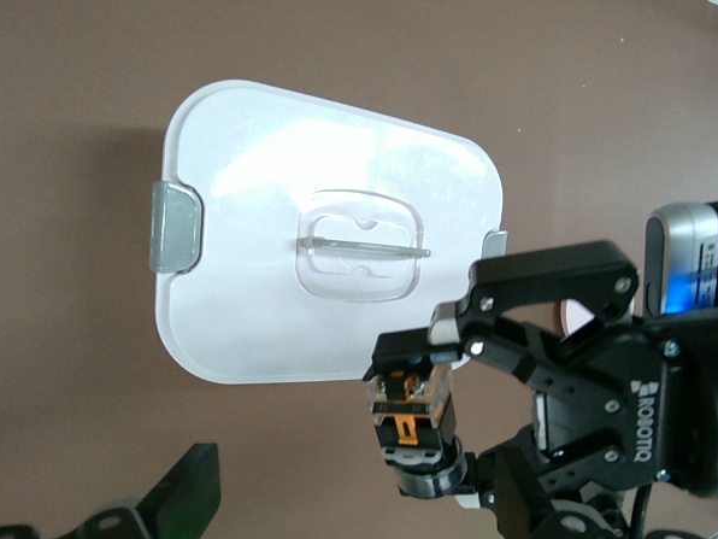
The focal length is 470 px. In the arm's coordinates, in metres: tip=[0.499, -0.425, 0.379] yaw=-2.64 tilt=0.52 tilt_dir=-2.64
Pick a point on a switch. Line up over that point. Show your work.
Switch: pixel (412, 415)
Where the gripper would land: (225, 354)
Gap right in the image ≈ 0.025 m
Gap up in the image ≈ 0.015 m (as if seen from straight overhead; perspective puts the point's pixel below the landing spot)
Image right, in the arm's axes = (cos(yaw), sin(yaw)) = (cos(-2.64), sin(-2.64)) = (-0.877, -0.481)
Image up, in the arm's axes = (-sin(yaw), cos(yaw)) = (0.481, -0.877)
Move = gap right × image right + gap up × image up = 0.025 × (-0.877, -0.481) + 0.015 × (0.481, -0.877) = (-0.015, -0.025) m
New position = tip + move = (0.499, -0.425) + (-0.015, -0.025) = (0.484, -0.450) m
Length of the move = √((-0.015)² + (-0.025)²) = 0.029 m
Lined up before the move (within 0.02 m)? 0.029 ≥ 0.02, so no
